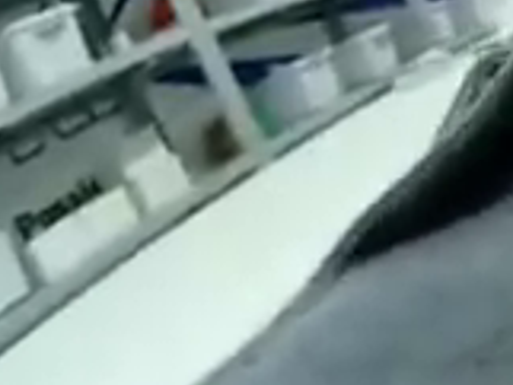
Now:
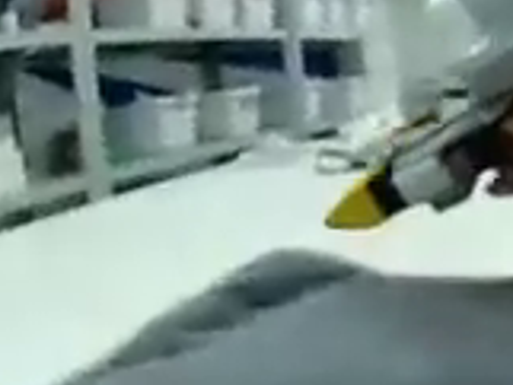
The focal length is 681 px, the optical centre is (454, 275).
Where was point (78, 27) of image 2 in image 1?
[191, 23]
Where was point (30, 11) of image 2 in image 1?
[137, 25]
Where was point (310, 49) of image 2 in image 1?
out of view
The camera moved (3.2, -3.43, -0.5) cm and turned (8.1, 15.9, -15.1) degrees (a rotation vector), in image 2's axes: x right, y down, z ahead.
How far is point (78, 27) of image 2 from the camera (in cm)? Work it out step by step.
Match in image 1: (191, 23)
Lens distortion: too large to triangulate
Depth by eye ~ 209.4 cm
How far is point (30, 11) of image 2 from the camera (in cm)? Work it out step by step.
Match in image 1: (137, 25)
Lens distortion: too large to triangulate
Depth by eye ~ 243.7 cm
